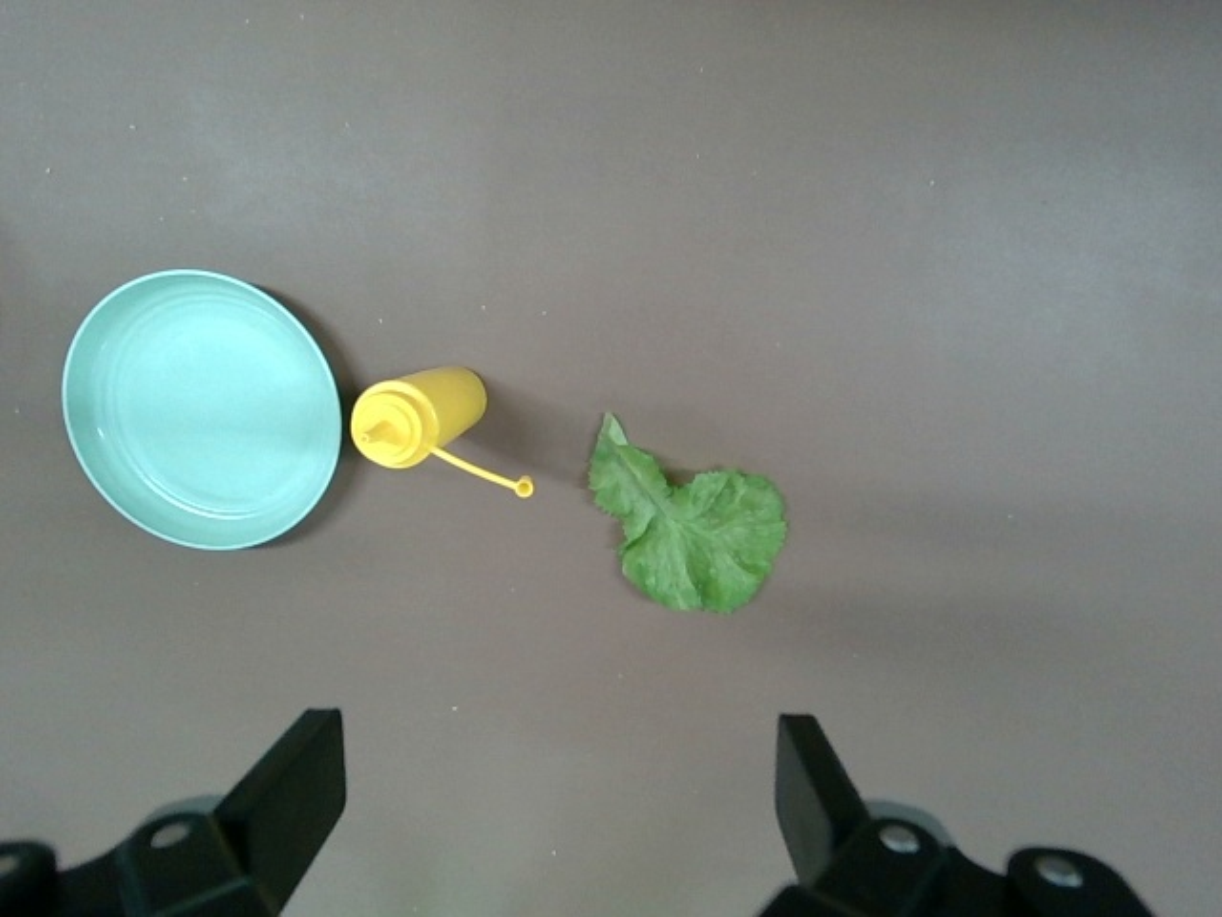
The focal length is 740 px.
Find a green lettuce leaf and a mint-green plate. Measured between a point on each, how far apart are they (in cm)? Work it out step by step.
Green lettuce leaf: pixel (701, 539), depth ≈ 53.9 cm
Mint-green plate: pixel (201, 400), depth ≈ 53.4 cm
Difference in the image plane ≈ 37.8 cm
Depth difference = 53.9 - 53.4 = 0.5 cm
Total distance = √(difference in the image plane² + depth difference²) = √(37.8² + 0.5²) = 37.8 cm
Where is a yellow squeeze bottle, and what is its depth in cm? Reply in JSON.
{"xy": [409, 415], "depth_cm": 38.6}
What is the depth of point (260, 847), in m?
0.116
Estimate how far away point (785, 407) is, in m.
0.529
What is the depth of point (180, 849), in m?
0.102
